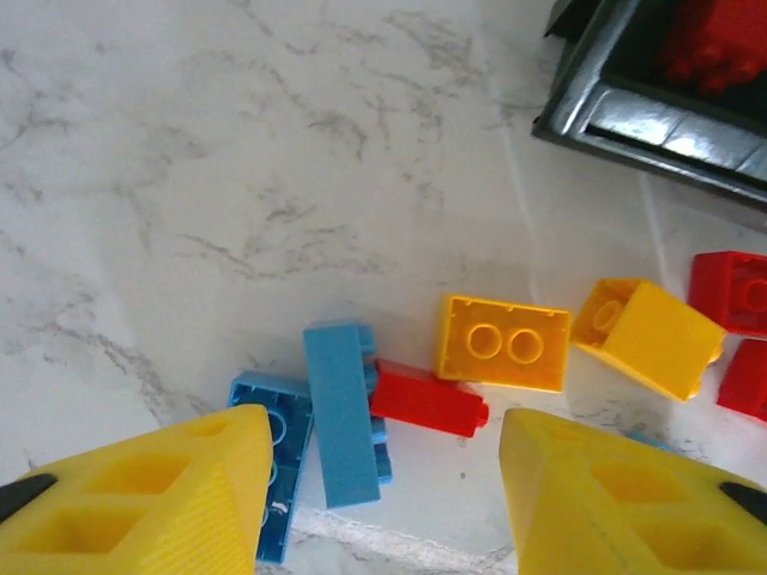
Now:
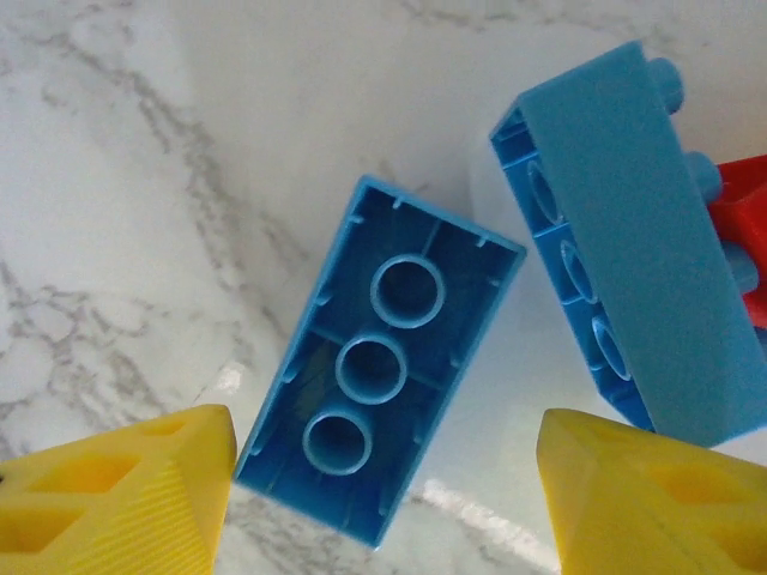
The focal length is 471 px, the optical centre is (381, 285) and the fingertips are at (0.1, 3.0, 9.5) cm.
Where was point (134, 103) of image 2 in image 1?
[101, 351]
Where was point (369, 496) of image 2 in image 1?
[270, 537]
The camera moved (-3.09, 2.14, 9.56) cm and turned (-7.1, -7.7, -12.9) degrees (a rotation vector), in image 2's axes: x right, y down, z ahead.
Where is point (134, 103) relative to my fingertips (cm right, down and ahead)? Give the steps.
Match in image 1: (101, 351)
Lens distortion: small
Without the rotation = (101, 351) rotated by (7.1, 7.7, 12.9) degrees = (180, 237)
Disparity in y = 237 − 103 = 134 px
Pixels from centre = 237 − 285 = -48 px
Depth = (focal length × move down − pixels from centre × move ahead) / disparity = (471 × 2.14 − (-48) × 9.56) / 134 = (1007.94 − (-458.88)) / 134 = 1466.82 / 134 = 10.9 cm
Right of the camera = (x − centre x) × depth / focal length = (134 − 381) × 10.9 / 471 = -5.7 cm
Down from the camera = (y − centre y) × depth / focal length = (103 − 285) × 10.9 / 471 = -4.2 cm
From the fingertips = (right, down, depth) − fingertips = (-5.7, -4.2, 10.9) − (0.1, 3.0, 9.5) = (-5.8, -7.2, 1.4) cm
Between the fingers? no
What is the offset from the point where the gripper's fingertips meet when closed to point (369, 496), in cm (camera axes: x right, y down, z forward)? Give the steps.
Match in image 1: (270, 537)
Lens distortion: small
Without the rotation = (270, 537) rotated by (7.1, 7.7, 12.9) degrees = (296, 440)
Disparity in x = 296 − 369 = -73 px
Pixels from centre = 296 − 381 = -85 px
Depth = (focal length × move right − pixels from centre × move ahead) / disparity = (471 × (-3.09) − (-85) × 9.56) / (-73) = (-1455.39 − (-812.6)) / (-73) = -642.79 / (-73) = 8.8 cm
Right of the camera = (x − centre x) × depth / focal length = (369 − 381) × 8.8 / 471 = -0.2 cm
Down from the camera = (y − centre y) × depth / focal length = (496 − 285) × 8.8 / 471 = 3.9 cm
From the fingertips = (right, down, depth) − fingertips = (-0.2, 3.9, 8.8) − (0.1, 3.0, 9.5) = (-0.3, 0.9, -0.7) cm
Between the fingers? yes
